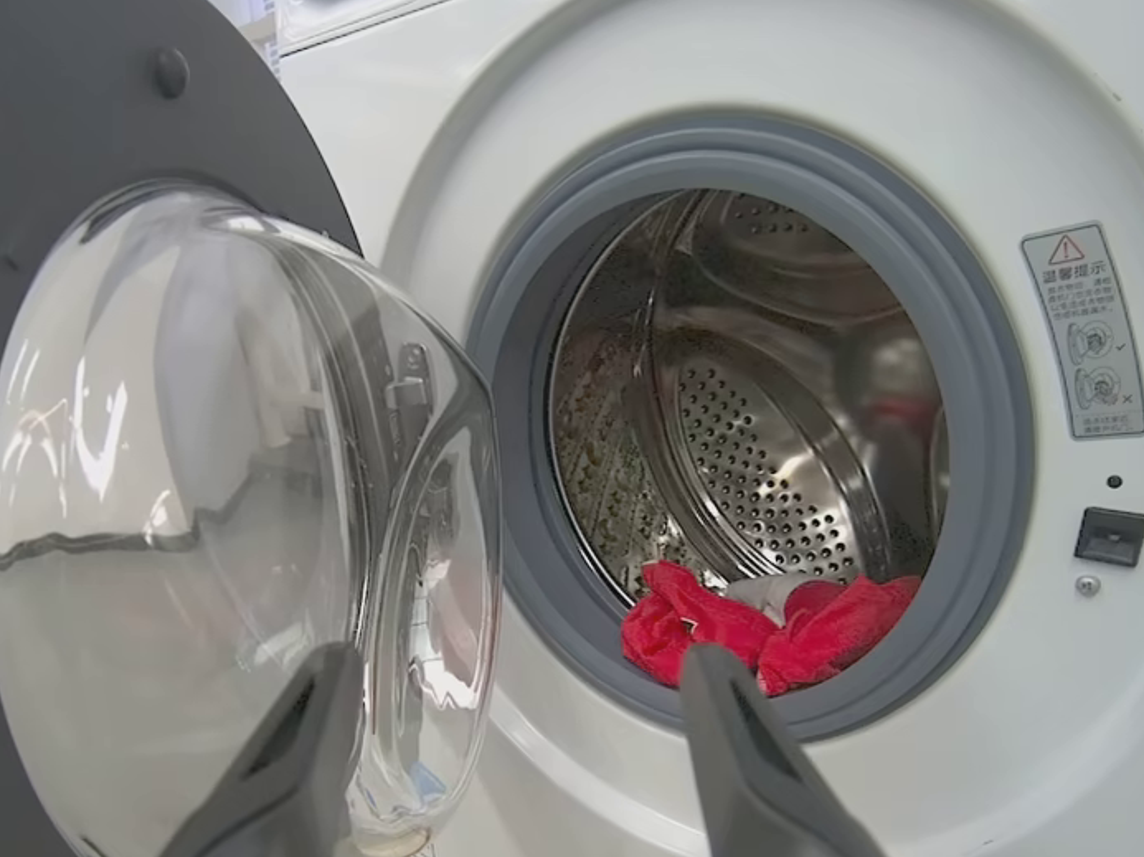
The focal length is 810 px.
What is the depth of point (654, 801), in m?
0.529
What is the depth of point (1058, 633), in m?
0.342
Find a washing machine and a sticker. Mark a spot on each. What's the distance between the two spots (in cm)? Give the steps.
Washing machine: at (961, 269), depth ≈ 32.5 cm
Sticker: at (1063, 253), depth ≈ 30.0 cm
Difference across the image ≈ 2.6 cm
Depth difference = 32.5 − 30.0 = 2.5 cm
Distance = √(difference across the image² + depth difference²) = √(2.6² + 2.5²) = 3.6 cm
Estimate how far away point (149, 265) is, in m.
0.257
